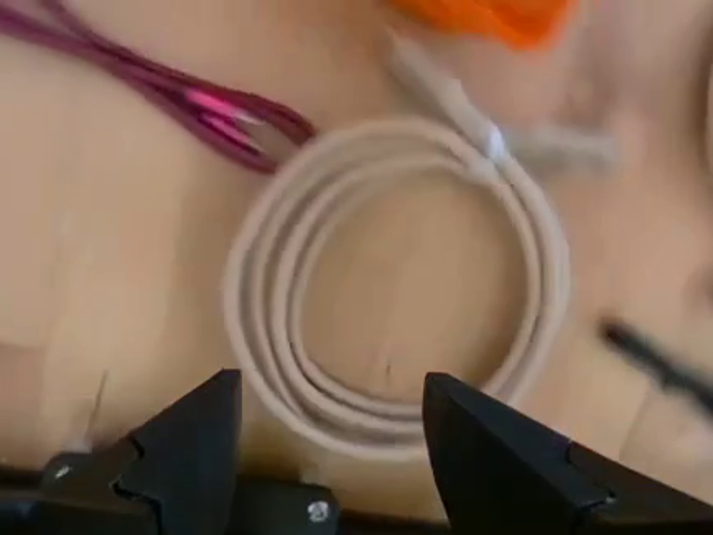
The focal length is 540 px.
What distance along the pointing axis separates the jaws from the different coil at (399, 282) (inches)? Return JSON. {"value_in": 4.9}
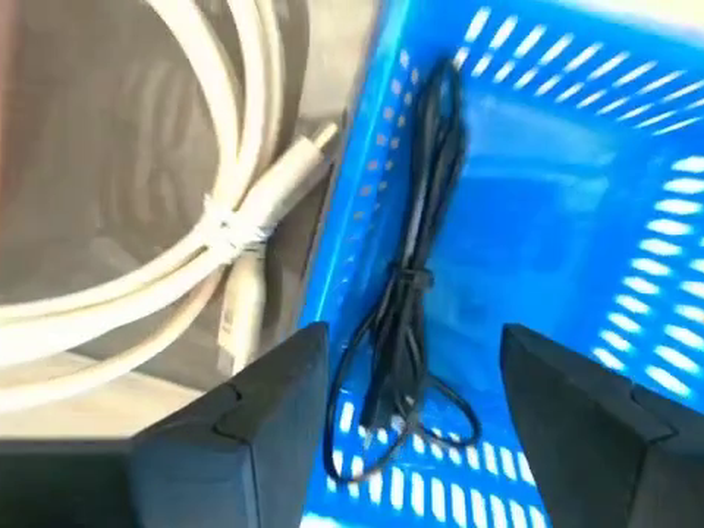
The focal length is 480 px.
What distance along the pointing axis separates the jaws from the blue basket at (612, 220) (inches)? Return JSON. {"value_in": 2.8}
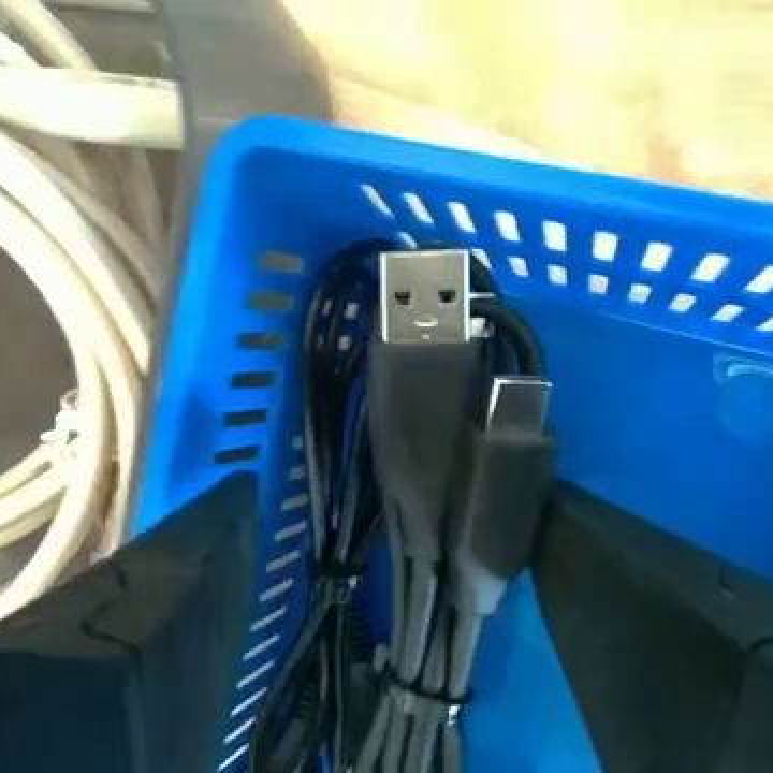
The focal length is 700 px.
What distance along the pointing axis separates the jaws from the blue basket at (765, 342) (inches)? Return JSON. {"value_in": 0.8}
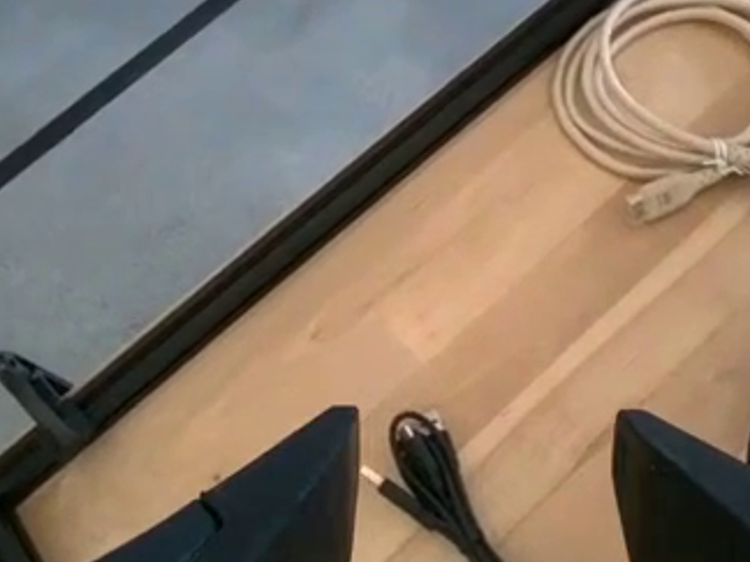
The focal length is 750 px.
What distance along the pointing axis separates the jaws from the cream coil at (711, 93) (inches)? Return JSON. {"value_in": 14.3}
